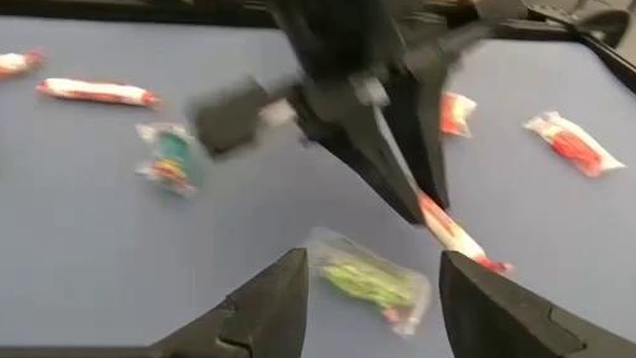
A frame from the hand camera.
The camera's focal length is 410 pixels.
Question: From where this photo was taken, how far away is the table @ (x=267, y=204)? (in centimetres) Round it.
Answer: Roughly 25 cm

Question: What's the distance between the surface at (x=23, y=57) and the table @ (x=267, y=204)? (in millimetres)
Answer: Roughly 230 mm

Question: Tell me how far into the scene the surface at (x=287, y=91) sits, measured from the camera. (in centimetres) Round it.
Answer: Roughly 19 cm

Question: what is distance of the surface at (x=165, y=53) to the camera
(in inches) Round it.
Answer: Roughly 14 in

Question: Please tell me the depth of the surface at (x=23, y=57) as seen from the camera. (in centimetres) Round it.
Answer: Roughly 32 cm

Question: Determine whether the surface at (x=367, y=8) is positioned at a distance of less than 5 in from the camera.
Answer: Nope

